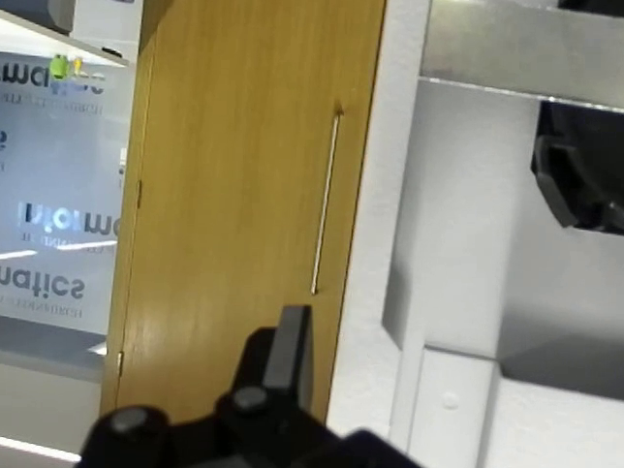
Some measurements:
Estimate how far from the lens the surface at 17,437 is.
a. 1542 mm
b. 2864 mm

b

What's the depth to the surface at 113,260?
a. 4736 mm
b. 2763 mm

b

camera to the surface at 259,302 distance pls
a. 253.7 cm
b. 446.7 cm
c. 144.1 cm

a

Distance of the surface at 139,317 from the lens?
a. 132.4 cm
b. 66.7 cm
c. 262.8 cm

c

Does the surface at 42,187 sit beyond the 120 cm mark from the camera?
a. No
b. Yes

b

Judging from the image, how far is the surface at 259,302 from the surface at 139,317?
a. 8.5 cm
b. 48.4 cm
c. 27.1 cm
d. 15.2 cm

b

